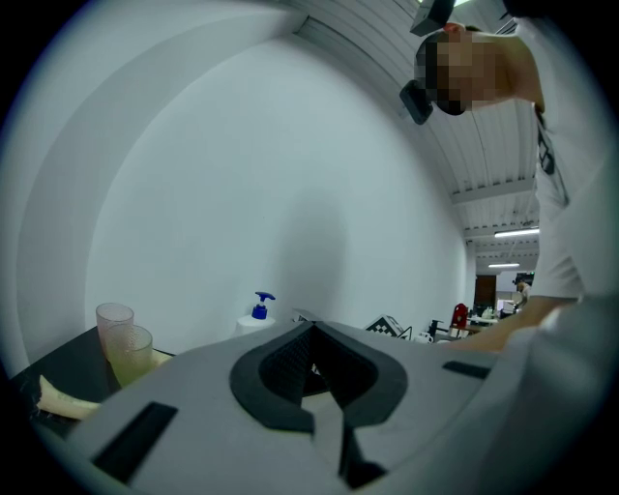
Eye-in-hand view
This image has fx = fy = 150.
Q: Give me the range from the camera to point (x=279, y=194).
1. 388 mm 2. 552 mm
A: 1. 388 mm
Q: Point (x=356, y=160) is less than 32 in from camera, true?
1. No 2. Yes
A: 2. Yes
